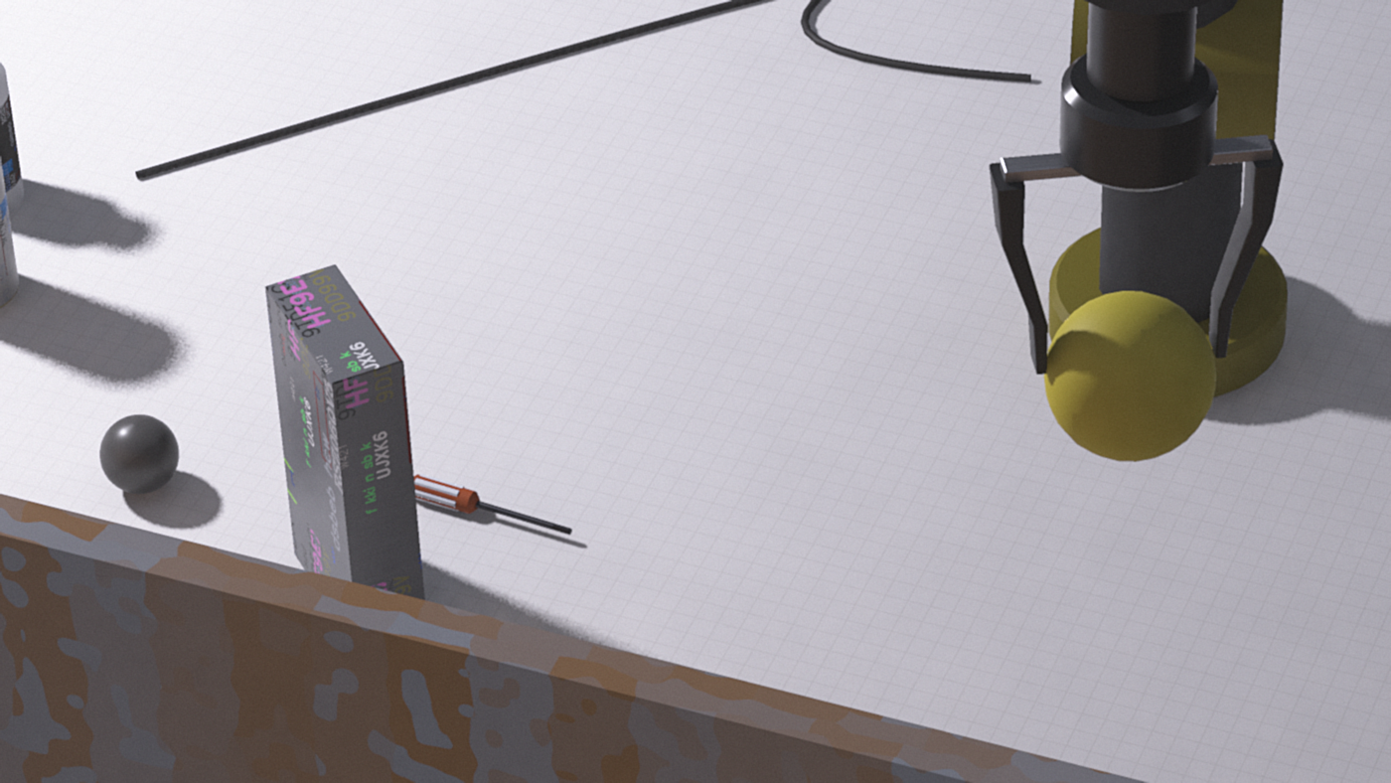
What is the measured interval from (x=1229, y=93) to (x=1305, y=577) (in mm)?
255

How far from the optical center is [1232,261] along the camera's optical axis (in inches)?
84.76

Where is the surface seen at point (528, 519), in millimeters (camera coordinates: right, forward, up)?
(-89, 2646, -68)

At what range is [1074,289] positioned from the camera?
2.737m

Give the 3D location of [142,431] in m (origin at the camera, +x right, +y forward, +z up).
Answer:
(-0.295, 2.659, -0.021)

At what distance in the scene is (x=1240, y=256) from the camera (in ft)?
7.040

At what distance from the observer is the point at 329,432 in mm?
2496

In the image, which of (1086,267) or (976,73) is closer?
(1086,267)

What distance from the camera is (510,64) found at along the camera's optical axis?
116.79 inches

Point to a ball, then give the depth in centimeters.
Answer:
(139, 453), 265.5 centimeters

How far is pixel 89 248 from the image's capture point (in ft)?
9.349

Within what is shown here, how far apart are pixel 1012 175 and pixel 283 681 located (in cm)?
48.9

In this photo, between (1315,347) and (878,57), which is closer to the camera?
(1315,347)

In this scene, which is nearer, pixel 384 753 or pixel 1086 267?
pixel 384 753

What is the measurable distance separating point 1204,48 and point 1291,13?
0.413 metres

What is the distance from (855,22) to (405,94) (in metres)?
0.276

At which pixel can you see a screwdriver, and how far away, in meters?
[469,501], 2.654 meters

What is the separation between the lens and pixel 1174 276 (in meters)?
2.689

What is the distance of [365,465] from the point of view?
250.4 centimetres
